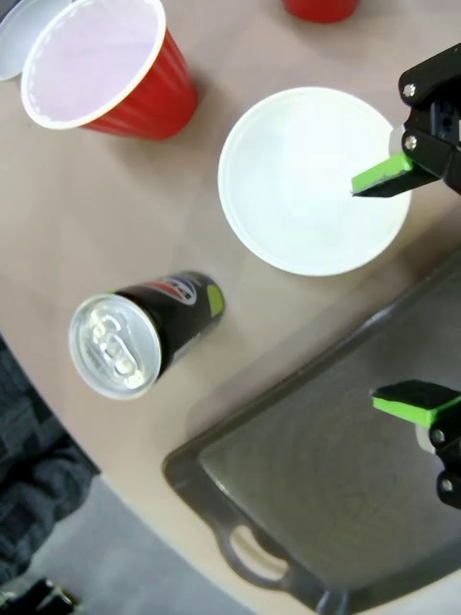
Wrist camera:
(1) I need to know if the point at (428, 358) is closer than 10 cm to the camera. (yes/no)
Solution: No.
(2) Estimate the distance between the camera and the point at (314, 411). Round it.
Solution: Roughly 24 cm.
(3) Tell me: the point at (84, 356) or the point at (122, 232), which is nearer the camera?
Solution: The point at (84, 356).
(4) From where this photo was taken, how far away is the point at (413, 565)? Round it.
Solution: Roughly 23 cm.
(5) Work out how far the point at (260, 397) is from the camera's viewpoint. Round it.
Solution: Roughly 24 cm.
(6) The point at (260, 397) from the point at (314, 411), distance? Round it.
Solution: Roughly 4 cm.
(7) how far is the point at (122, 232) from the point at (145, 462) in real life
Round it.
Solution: Roughly 20 cm.
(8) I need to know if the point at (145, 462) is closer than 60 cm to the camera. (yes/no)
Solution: Yes.
